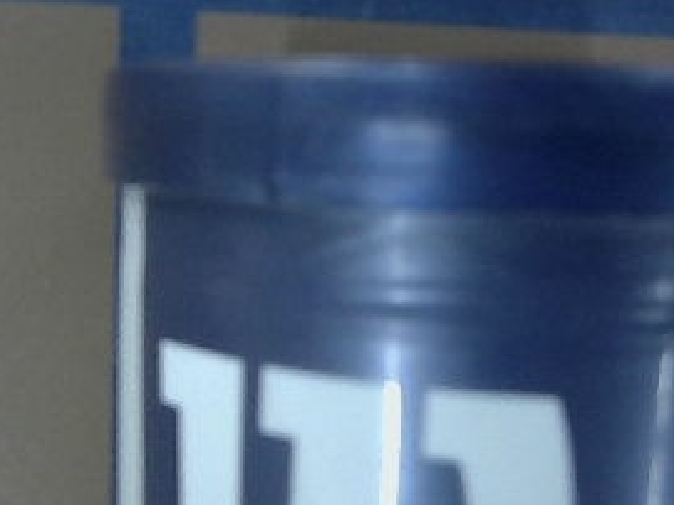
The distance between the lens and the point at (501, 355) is twelve centimetres.
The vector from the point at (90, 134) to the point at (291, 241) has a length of four centimetres.
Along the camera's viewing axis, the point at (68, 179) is fifteen centimetres out.
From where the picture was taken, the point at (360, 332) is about twelve centimetres away.
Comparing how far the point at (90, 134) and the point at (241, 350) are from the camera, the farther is the point at (90, 134).
